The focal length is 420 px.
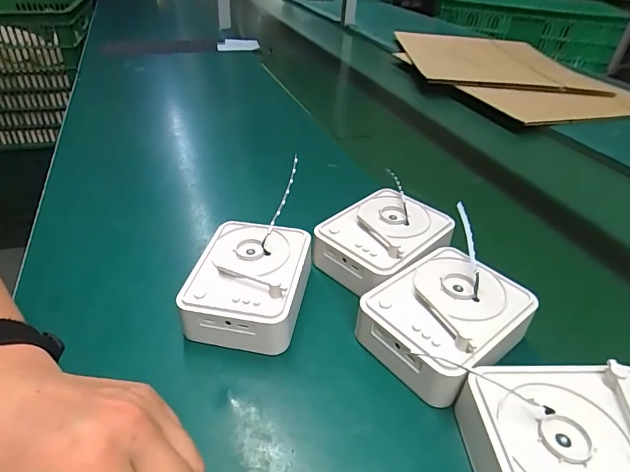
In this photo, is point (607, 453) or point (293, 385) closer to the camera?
point (607, 453)

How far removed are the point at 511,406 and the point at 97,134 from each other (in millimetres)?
1762

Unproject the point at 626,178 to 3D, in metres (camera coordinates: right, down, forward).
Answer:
(0.523, -0.097, 0.737)

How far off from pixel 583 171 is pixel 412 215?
1.697 ft

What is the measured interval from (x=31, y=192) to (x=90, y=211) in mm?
364

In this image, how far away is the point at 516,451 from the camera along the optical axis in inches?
10.01

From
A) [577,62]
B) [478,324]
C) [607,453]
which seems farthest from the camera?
[577,62]

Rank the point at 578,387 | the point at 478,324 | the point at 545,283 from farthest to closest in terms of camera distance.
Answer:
the point at 545,283
the point at 478,324
the point at 578,387

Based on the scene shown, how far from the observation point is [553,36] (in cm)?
170.2

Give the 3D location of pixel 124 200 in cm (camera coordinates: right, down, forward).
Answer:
(-81.1, -14.9, 173.0)

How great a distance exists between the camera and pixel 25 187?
55.09 inches

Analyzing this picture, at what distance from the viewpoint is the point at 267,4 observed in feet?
7.883

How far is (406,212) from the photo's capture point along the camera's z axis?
443 mm

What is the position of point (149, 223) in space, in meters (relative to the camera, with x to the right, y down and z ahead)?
(-0.719, -0.055, 1.774)

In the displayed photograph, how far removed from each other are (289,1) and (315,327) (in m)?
2.077

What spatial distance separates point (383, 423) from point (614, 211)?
695 mm

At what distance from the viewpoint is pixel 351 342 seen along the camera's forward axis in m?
0.368

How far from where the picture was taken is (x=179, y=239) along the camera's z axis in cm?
185.8

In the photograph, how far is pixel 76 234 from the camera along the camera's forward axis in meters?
1.788

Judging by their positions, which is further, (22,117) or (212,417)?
(22,117)

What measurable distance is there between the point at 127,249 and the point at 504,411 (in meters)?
1.836

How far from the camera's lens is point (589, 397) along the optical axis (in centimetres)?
28.8
